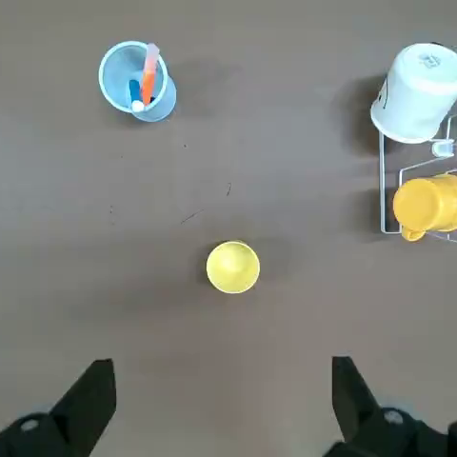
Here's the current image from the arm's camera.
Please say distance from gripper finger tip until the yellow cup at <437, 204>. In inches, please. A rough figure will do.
15

